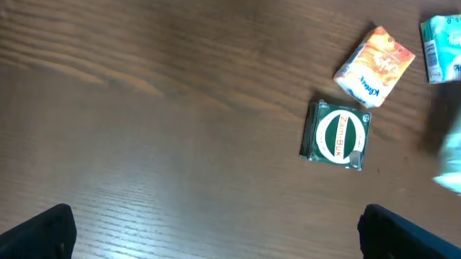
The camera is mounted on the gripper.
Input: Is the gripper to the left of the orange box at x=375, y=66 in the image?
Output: Yes.
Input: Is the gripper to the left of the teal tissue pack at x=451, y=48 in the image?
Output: Yes.
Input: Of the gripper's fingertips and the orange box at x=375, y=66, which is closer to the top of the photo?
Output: The orange box at x=375, y=66.
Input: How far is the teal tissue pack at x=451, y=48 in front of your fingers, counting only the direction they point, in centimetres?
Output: 25.9 centimetres.
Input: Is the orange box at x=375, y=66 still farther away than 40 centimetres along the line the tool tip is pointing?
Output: No.
